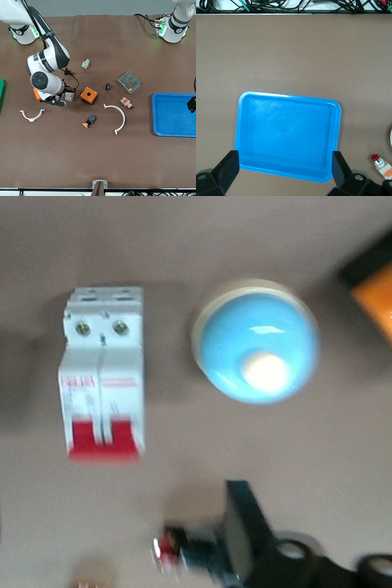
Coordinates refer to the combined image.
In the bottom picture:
The blue-domed button at (255,341) is located 4.0 inches from the end effector's fingertips.
The left/right displacement of the breaker at (104,372) relative to the tool tip is 0.2 inches left.
Depth-wise, along the approach, the breaker at (104,372) lies in front of the fingers by 1.6 inches.
The gripper's vertical error to the breaker at (104,372), expressed in its own frame, is 1.4 inches up.
